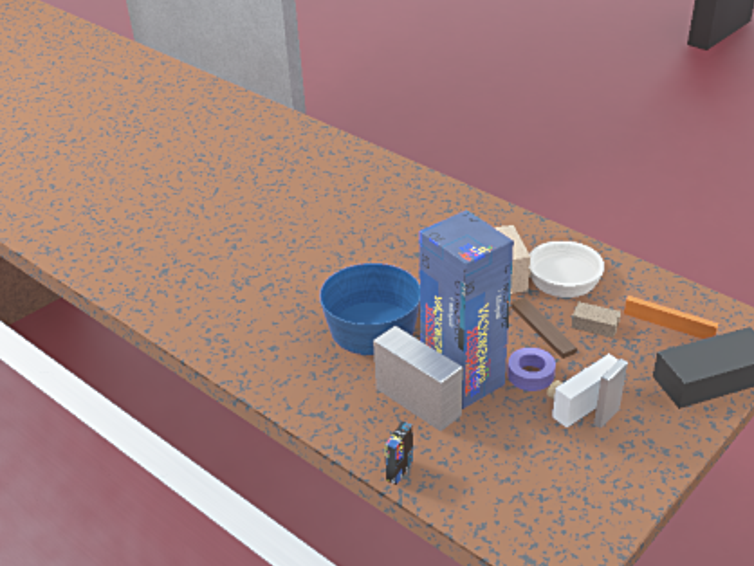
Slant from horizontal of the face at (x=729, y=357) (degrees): 0°
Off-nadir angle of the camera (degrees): 53°
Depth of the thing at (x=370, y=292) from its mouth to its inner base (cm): 5.3 centimetres
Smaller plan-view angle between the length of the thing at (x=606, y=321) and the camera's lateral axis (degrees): 24°
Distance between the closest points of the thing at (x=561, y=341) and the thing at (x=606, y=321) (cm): 2.2 centimetres
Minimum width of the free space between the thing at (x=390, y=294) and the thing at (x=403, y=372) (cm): 3.1 centimetres
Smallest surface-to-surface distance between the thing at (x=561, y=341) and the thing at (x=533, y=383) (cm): 2.2 centimetres
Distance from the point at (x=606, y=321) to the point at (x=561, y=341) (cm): 6.2 centimetres
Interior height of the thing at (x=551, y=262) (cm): 1.9 centimetres
